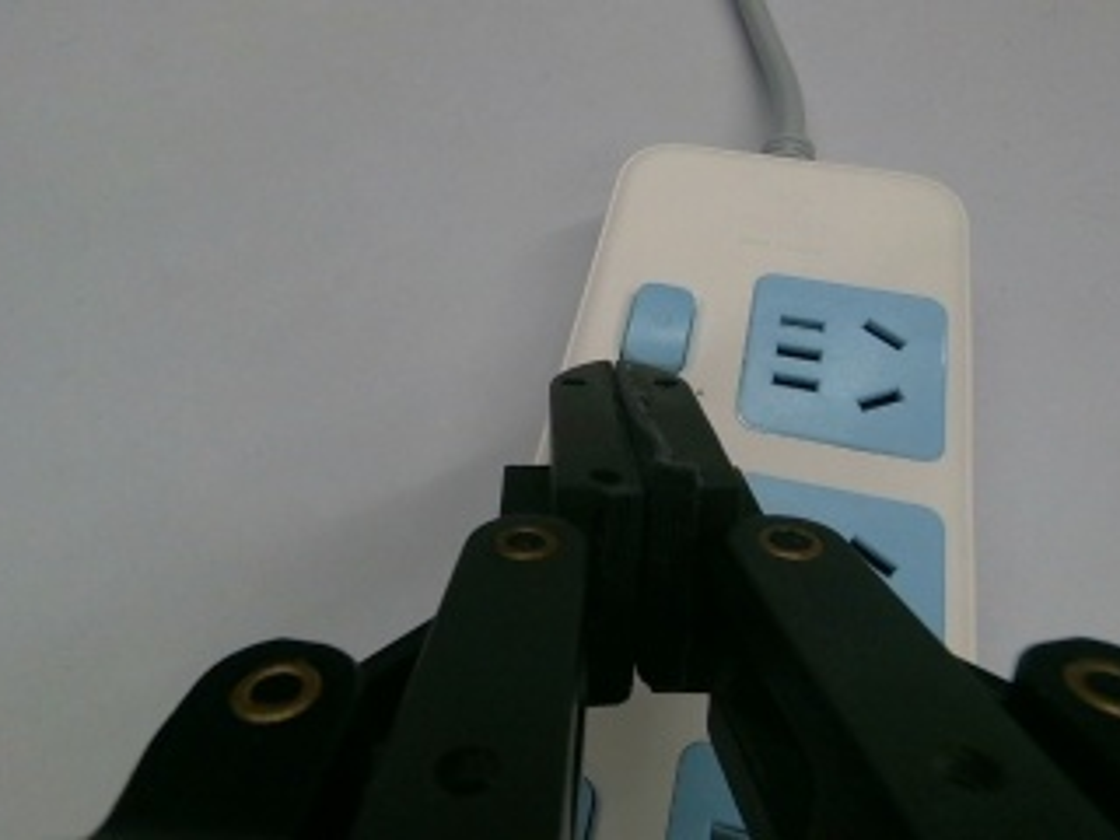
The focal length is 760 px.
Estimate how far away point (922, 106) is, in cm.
20.4
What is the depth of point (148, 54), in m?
0.241
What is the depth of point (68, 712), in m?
0.144
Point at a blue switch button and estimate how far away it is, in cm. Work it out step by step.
Location: (659, 320)
Edge pixels: (632, 319), (689, 333)
Span in the image = √((689 − 632)² + (333 − 319)²) = 59 px
Actual span ≈ 1.1 cm
Depth = focal length × actual span / span in the image = 760 × 1.1 / 59 = 14.2 cm
